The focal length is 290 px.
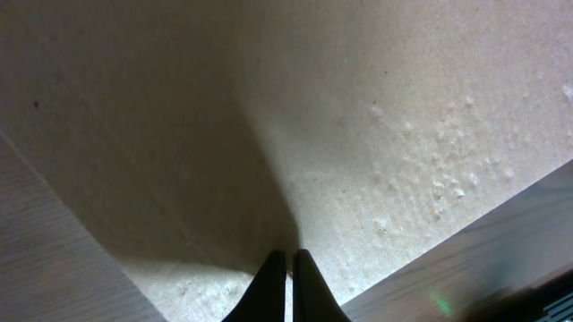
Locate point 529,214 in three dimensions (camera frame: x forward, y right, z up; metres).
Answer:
(0.324, 0.271, -0.059)

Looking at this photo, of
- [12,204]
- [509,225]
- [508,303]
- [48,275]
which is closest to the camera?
[12,204]

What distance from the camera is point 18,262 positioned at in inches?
7.06

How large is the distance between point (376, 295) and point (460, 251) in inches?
4.12

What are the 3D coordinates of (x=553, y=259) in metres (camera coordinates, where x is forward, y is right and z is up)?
(0.376, 0.346, -0.129)

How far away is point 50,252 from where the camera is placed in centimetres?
18.3

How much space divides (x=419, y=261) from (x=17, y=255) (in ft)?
1.068

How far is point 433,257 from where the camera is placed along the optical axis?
29.9 cm

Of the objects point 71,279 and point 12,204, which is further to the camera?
point 71,279

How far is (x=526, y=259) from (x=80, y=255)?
46.7 centimetres

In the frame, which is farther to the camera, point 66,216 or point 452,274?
point 452,274

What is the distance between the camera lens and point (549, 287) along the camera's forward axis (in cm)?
39.7

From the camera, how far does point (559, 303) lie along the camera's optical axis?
385mm

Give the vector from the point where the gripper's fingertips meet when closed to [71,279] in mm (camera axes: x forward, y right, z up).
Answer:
(98, -145, -46)

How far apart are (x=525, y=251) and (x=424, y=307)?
14.7cm

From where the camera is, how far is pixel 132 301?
0.212m

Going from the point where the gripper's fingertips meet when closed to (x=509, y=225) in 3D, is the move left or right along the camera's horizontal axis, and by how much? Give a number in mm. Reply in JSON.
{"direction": "right", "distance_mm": 247}

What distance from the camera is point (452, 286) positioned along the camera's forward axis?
329 millimetres

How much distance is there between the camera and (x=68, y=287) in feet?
0.638

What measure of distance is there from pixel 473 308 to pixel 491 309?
1.51 inches

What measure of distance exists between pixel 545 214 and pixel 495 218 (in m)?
0.081

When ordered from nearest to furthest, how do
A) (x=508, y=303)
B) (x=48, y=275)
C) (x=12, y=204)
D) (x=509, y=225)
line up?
(x=12, y=204), (x=48, y=275), (x=509, y=225), (x=508, y=303)

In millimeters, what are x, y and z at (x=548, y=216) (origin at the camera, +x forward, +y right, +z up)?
(337, 304, -64)

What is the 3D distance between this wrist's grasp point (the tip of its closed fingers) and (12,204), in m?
0.174

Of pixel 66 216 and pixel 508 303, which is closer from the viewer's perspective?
pixel 66 216

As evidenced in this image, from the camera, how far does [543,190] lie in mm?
313
